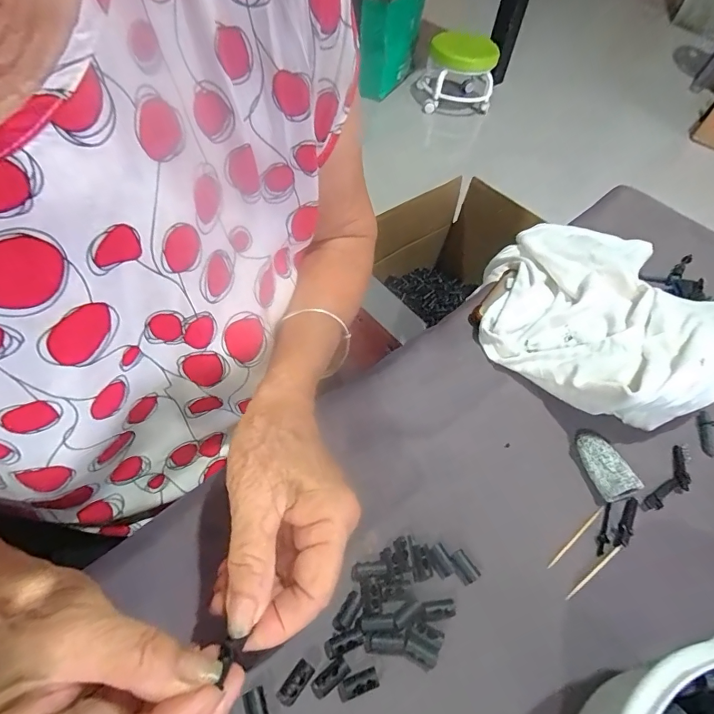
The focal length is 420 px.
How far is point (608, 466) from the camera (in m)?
0.29
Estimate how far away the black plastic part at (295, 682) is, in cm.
21.9
